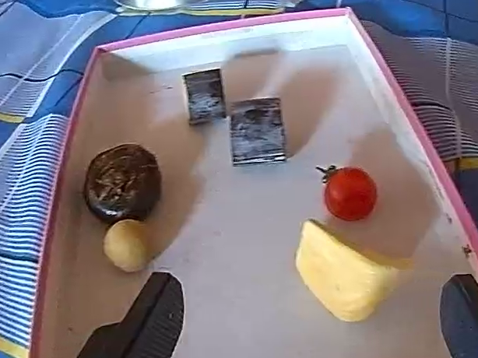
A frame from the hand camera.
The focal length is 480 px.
After swapping the dark round fruit at (x=121, y=182) with the red tomato at (x=349, y=191), is the red tomato at (x=349, y=191) on the right or left side of the dark round fruit at (x=121, y=182), as seen by the camera? Left
Pushing it away from the image centre, which direction does the yellow wedge go: left or right? Right
Which side of the dark round fruit at (x=121, y=182), left or right from the camera's view, can a gripper come in from sideways with no risk of bumping the yellow wedge? Left
